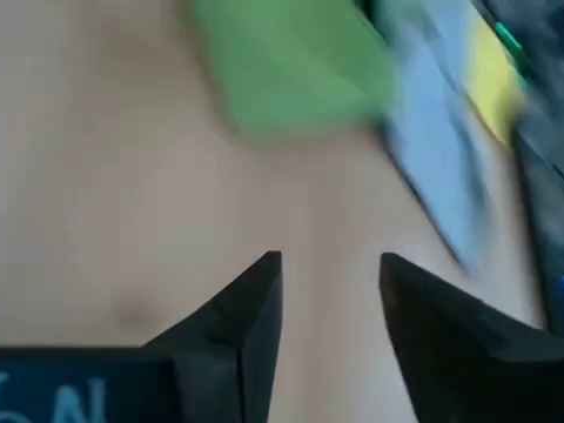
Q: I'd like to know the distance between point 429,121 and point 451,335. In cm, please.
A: 32.1 centimetres.
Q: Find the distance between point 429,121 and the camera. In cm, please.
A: 35.0 centimetres.
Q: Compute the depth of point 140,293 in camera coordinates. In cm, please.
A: 14.7 centimetres.
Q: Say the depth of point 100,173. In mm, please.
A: 149 millimetres.
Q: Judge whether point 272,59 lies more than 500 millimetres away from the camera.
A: No.
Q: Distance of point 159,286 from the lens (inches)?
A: 6.0 inches.
